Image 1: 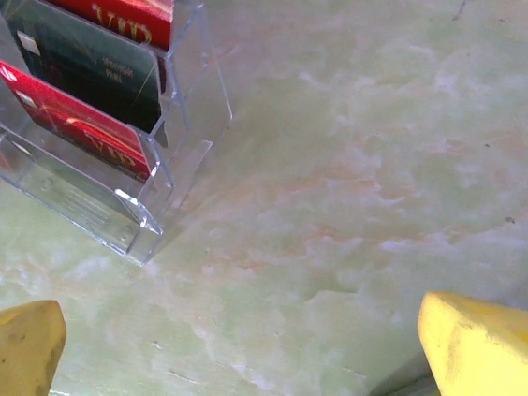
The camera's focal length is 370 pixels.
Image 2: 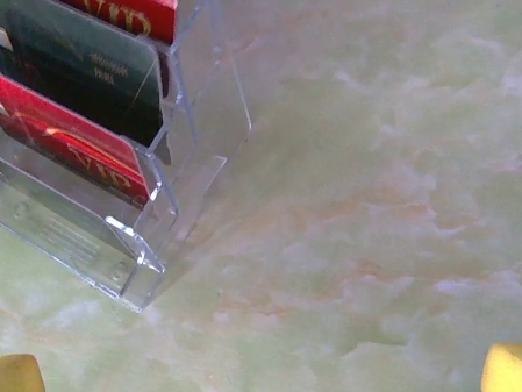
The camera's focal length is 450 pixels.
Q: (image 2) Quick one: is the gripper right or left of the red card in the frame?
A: right
